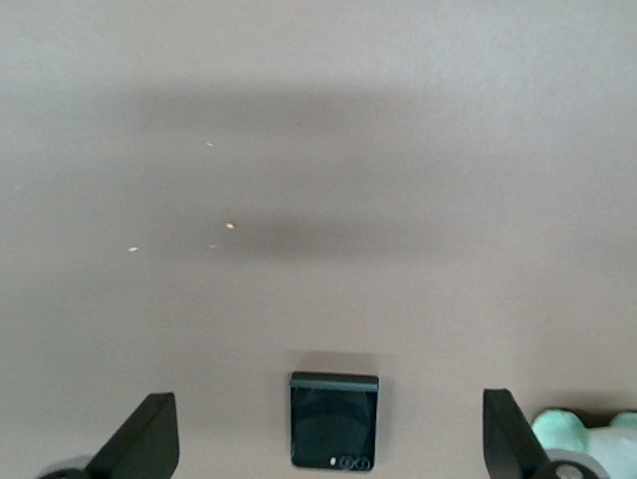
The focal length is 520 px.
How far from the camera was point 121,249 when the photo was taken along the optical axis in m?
0.422

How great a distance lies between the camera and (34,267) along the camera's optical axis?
436 mm

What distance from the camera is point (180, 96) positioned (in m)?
0.380

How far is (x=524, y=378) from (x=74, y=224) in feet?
1.234

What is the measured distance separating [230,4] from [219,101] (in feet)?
0.220

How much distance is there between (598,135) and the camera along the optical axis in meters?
0.349

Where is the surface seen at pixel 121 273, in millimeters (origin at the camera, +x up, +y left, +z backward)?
(-26, 155, -428)

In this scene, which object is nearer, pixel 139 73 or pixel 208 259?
pixel 139 73

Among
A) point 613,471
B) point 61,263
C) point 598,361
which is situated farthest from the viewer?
point 61,263

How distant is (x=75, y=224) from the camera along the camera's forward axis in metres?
0.420

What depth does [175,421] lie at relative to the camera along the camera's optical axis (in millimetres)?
155

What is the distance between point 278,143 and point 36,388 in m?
0.300

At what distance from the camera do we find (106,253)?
0.424m

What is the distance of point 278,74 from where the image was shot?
36.7cm

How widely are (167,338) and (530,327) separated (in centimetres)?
29.1

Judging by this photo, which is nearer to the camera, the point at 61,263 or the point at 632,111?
the point at 632,111

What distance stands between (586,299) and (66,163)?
0.410 m

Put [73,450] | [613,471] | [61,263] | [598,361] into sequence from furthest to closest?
[73,450] → [61,263] → [598,361] → [613,471]

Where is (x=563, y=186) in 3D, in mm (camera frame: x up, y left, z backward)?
(39, -179, -363)

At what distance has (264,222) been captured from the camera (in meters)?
0.401

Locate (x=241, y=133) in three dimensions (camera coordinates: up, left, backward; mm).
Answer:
(77, 56, -383)

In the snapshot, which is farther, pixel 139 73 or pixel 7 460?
pixel 7 460

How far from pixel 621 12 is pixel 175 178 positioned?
0.337 metres
